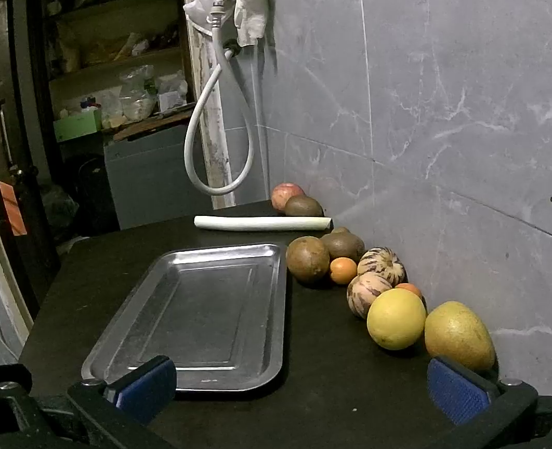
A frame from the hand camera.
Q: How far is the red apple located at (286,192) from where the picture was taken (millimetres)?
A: 734
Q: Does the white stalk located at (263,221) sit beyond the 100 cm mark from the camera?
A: No
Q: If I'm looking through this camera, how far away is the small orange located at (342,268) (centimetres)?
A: 47.3
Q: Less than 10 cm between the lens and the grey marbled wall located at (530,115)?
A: No
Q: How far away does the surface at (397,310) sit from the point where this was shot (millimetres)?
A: 340
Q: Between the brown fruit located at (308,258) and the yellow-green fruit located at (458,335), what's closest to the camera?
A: yellow-green fruit
